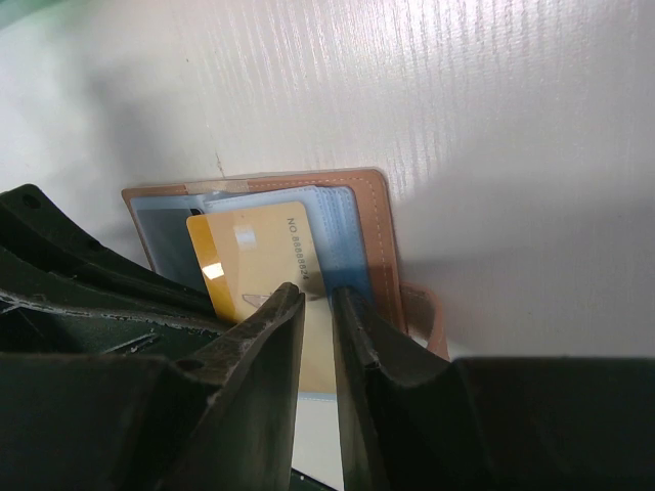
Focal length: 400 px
When you look at this picture and think about how far things are from the camera, which would you say is nearer, the spot at <309, 35> or the spot at <226, 429>?
=> spot at <226, 429>
Checking: how far is the spot at <409, 311> from my camera right now in mm? Digits only.
=> 143
how far away is the spot at <615, 83> from the camera in this shot
Report lengths in mm. Digits only.
=> 87
Can you tell me which is farther away, the spot at <30, 206> or the spot at <632, 116>?
=> spot at <30, 206>
